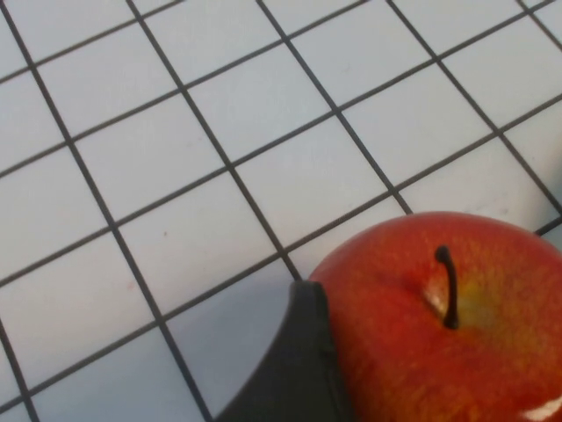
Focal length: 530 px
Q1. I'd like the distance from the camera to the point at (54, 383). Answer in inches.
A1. About 6.8 inches.

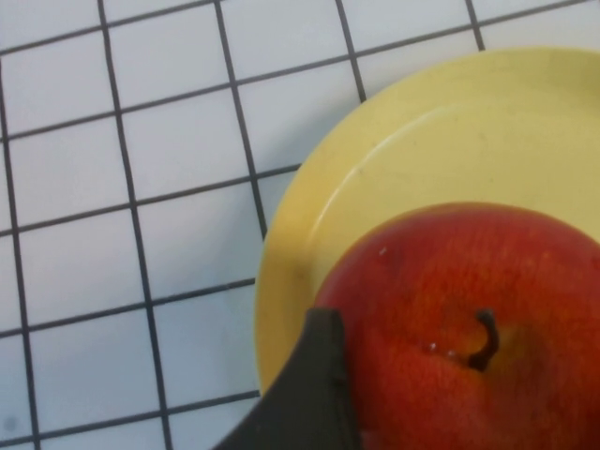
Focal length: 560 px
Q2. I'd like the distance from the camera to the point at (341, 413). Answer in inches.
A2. About 2.9 inches.

